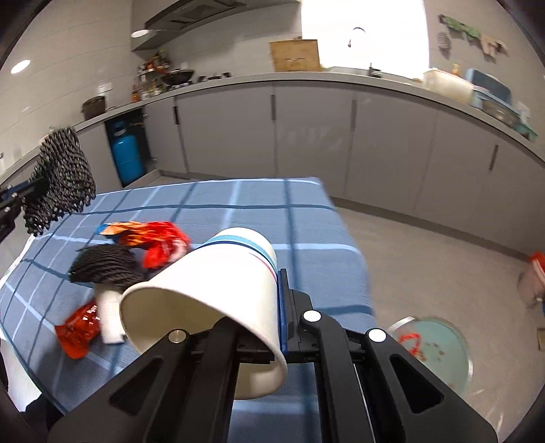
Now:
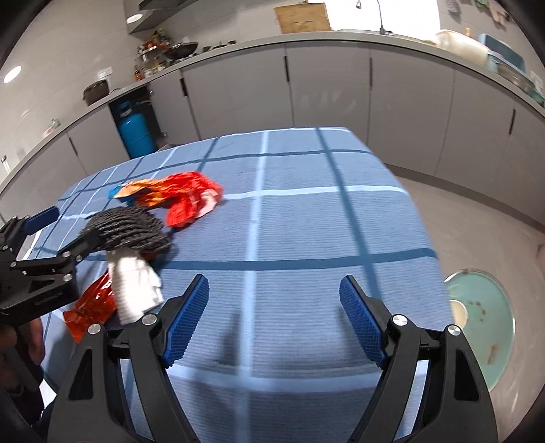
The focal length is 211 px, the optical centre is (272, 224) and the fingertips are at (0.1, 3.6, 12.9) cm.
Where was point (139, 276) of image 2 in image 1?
[119, 308]
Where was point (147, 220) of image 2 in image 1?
[128, 261]
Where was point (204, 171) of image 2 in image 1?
[179, 218]
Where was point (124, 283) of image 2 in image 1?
[107, 311]
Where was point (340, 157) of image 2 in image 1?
[300, 213]
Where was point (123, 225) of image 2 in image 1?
[108, 265]
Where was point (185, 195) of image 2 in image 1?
[159, 242]
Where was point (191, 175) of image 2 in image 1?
[166, 224]
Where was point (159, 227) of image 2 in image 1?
[137, 269]
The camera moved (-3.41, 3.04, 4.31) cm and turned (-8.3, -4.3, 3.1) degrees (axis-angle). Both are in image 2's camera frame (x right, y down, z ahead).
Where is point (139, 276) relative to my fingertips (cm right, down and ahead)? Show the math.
Match in image 1: (119, 308)
Lens distortion: too large to triangulate
Depth by eye ≈ 16.9 cm
Right of the camera ≈ -12.9 cm
Down from the camera ≈ 5.0 cm
Offset = (right, down, depth) − fingertips = (-12.9, 5.0, 16.9) − (0.1, 3.6, 12.9) = (-13.0, 1.4, 4.0) cm
Between the fingers? no
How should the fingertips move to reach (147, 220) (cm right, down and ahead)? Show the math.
Match in image 1: (128, 261)
Lens distortion: too large to triangulate
Depth by eye ≈ 20.3 cm
Right of the camera ≈ -13.8 cm
Down from the camera ≈ -0.3 cm
Offset = (right, down, depth) − fingertips = (-13.8, -0.3, 20.3) − (0.1, 3.6, 12.9) = (-13.9, -3.9, 7.4) cm
Between the fingers? no
